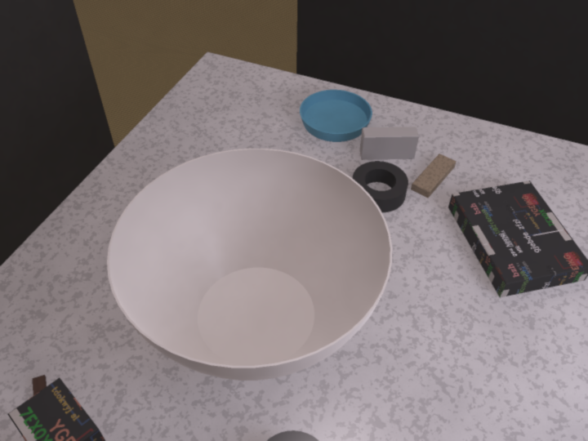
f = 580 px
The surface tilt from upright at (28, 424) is 90 deg.
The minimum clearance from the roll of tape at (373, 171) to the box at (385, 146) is 0.02 m.
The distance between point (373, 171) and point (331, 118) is 0.11 m.
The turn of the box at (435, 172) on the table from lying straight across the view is 53 deg.
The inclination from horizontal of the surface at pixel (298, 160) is 81 deg.
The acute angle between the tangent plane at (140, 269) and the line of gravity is 26 deg.
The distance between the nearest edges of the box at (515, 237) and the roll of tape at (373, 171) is 0.04 m.
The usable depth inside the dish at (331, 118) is 0.01 m.
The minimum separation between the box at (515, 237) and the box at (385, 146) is 0.08 m.
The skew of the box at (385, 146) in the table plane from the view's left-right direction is 2 deg.
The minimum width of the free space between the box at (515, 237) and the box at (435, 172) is 0.02 m.
